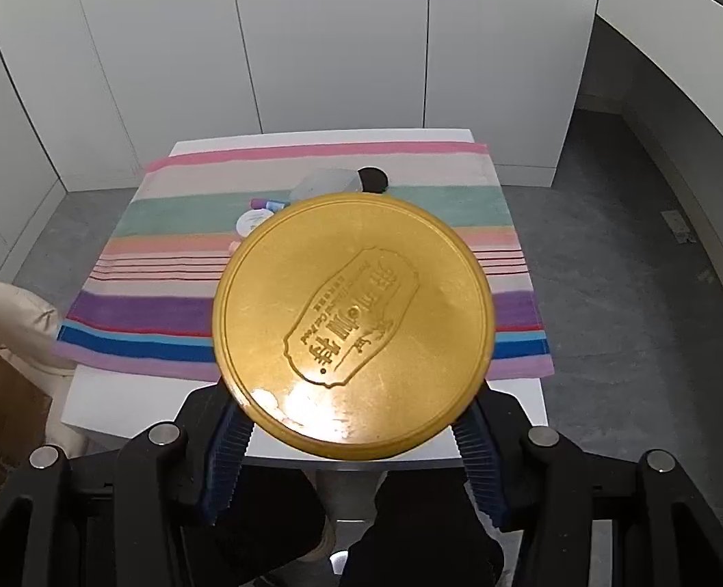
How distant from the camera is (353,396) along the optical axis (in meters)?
0.08

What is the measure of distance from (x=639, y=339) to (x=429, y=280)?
109.5 cm

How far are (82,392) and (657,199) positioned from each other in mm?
1664

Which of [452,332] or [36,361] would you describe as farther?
[36,361]

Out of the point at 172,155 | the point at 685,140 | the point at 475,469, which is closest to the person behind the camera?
the point at 475,469

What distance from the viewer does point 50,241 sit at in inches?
47.09

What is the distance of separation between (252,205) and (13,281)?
117.3cm

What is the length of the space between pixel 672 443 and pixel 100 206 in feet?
6.15

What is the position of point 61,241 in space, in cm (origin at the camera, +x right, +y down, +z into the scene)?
(-104.2, -15.3, 119.3)

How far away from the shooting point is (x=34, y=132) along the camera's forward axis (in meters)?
1.10

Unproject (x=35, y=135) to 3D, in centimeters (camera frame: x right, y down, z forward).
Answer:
(-118.9, -53.9, 111.5)

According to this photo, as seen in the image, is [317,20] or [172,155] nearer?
[172,155]

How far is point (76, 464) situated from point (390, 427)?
6.7cm

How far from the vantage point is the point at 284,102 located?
3.469 feet

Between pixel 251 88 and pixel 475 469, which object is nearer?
pixel 475 469

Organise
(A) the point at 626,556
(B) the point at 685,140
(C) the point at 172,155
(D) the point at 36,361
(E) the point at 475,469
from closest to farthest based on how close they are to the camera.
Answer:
(A) the point at 626,556
(E) the point at 475,469
(D) the point at 36,361
(C) the point at 172,155
(B) the point at 685,140

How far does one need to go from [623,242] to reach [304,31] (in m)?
1.09

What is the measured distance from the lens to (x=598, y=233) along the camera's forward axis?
1.13 metres

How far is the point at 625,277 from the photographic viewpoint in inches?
40.51

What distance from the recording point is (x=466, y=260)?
89mm

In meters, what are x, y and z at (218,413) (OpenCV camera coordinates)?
(-0.031, 0.027, 0.087)

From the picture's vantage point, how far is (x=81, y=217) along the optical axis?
1.25 meters

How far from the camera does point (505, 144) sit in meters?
1.13
